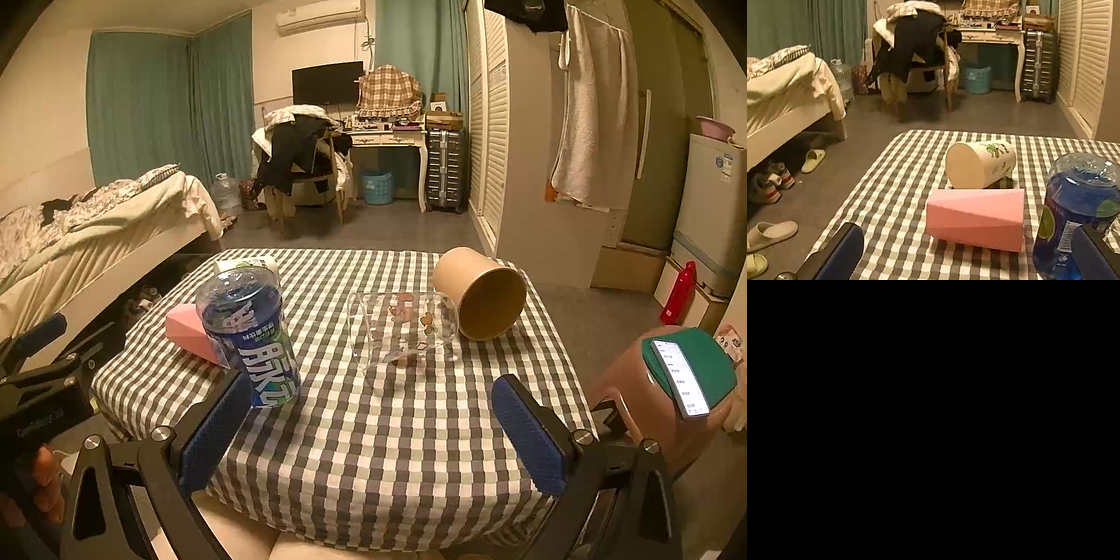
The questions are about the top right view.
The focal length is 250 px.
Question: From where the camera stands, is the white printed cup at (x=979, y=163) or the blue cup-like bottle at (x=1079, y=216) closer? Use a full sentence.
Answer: Between the white printed cup at (x=979, y=163) and the blue cup-like bottle at (x=1079, y=216), the lens is nearest to the blue cup-like bottle.

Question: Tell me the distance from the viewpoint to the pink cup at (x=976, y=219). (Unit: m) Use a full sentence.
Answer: Relative to the camera, the pink cup at (x=976, y=219) sits at a depth of 0.229 m.

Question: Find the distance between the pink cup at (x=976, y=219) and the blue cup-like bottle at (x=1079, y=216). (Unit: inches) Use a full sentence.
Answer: The distance from the pink cup at (x=976, y=219) to the blue cup-like bottle at (x=1079, y=216) is 3.7 in.

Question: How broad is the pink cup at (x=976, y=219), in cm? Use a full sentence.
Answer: The pink cup at (x=976, y=219) has a width of 5.6 cm.

